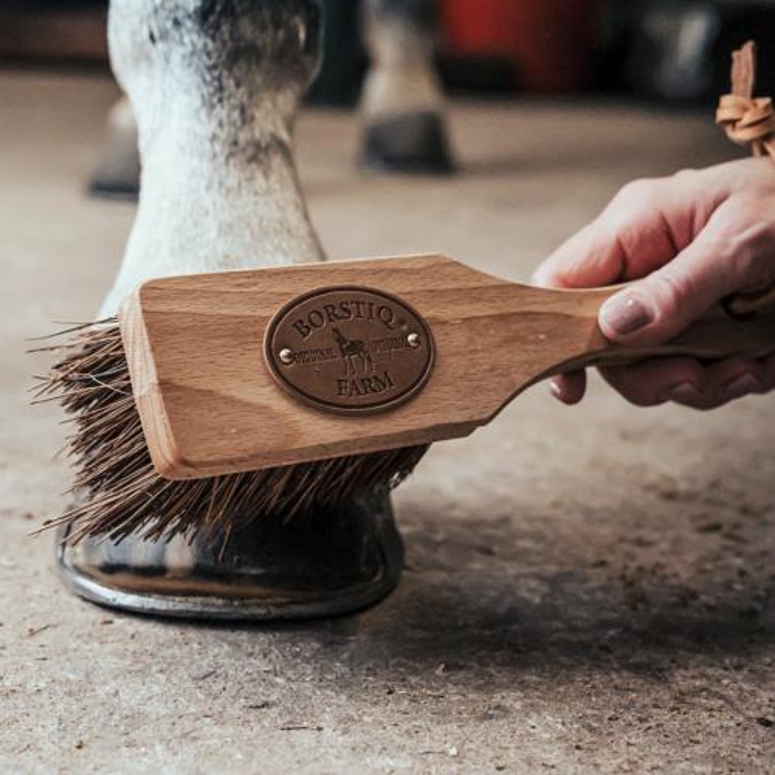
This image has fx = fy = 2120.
Does the engraved leather badge seen at [349, 349] fit in 9 cm of space side to side?
yes

the depth at the engraved leather badge seen at [349, 349]? Roughly is fine.
I'd say 68 cm.

